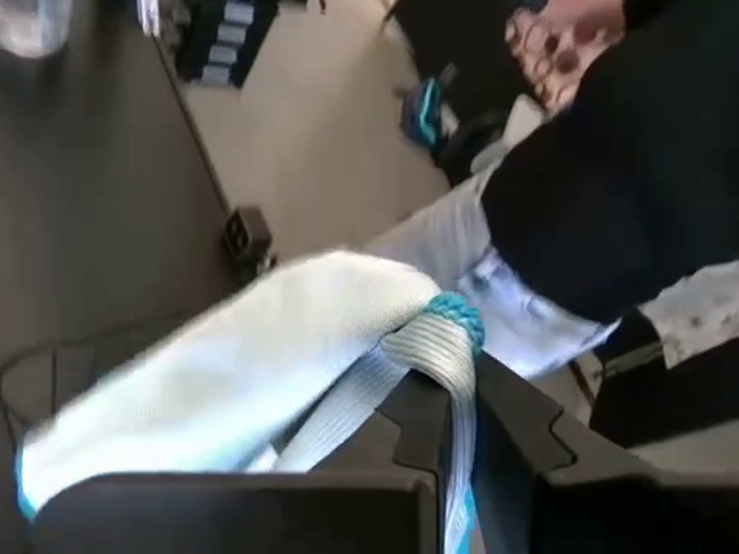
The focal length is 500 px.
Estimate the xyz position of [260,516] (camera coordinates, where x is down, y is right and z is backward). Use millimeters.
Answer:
(17, -8, -36)

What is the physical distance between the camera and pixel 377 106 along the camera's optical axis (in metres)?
2.395

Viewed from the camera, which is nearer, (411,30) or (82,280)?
(82,280)

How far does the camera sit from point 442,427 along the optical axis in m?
0.069

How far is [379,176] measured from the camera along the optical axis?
2.169 metres

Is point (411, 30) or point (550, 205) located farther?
point (411, 30)

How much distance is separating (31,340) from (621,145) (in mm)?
615

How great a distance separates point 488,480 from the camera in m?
0.076

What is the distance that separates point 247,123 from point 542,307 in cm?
155.3

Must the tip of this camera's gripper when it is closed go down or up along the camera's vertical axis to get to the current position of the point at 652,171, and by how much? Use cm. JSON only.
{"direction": "up", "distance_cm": 13.9}

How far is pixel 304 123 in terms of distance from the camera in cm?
207.3

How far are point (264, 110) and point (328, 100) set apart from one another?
13.87 inches

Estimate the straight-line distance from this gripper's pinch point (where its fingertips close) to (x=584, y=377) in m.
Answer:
2.053

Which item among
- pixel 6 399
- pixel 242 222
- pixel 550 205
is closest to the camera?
pixel 6 399

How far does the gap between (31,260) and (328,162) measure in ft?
5.429

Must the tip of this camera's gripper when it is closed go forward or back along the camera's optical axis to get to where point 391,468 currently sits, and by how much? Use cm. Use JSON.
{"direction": "back", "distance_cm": 5.0}

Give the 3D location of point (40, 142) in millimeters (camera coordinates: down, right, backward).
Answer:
(-131, -319, -509)

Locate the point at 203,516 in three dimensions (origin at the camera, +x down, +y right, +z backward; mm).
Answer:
(17, -12, -36)

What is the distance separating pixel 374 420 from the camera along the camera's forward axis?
71mm

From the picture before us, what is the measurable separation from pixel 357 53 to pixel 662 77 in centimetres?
223.3

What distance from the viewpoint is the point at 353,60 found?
2.458 m

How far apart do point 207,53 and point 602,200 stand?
26.05 inches

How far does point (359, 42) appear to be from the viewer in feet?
8.406

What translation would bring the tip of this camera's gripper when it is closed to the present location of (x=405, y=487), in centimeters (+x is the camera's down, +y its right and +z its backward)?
(-0.5, -1.6, 7.4)

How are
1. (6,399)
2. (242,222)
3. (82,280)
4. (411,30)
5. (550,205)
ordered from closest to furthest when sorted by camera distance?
(6,399), (82,280), (242,222), (550,205), (411,30)

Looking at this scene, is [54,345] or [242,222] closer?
[54,345]

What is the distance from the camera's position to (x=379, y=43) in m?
2.665
